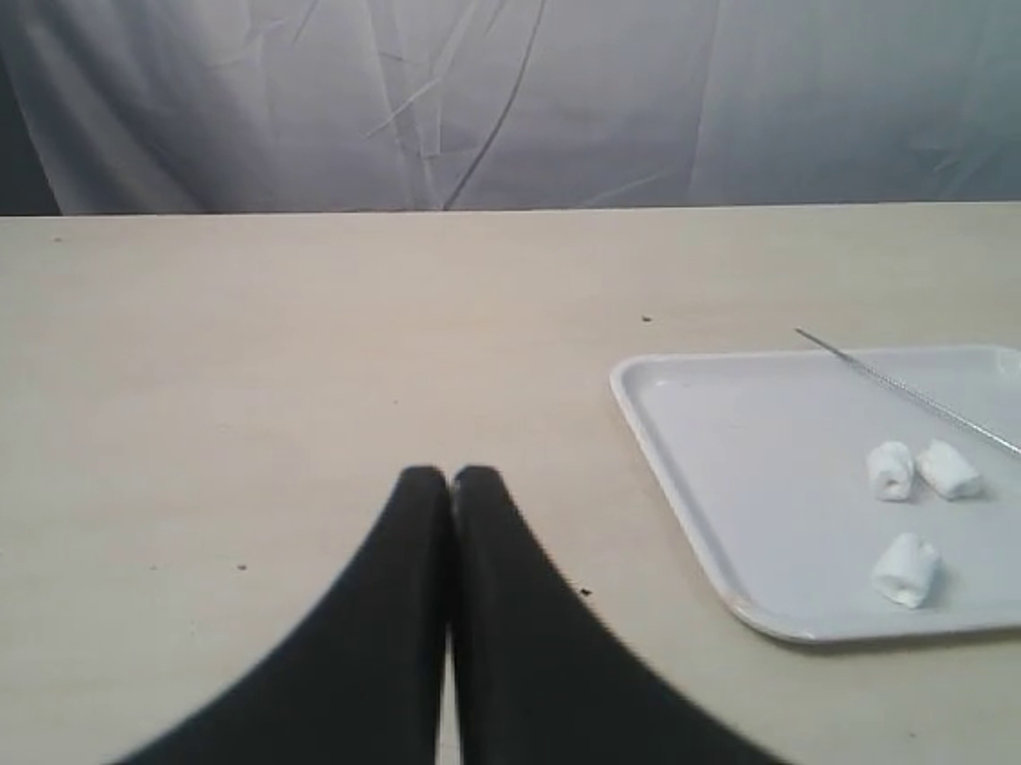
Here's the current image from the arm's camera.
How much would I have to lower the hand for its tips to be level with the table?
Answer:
7.4 inches
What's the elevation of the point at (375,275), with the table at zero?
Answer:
0.0 inches
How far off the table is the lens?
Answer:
10.7 inches
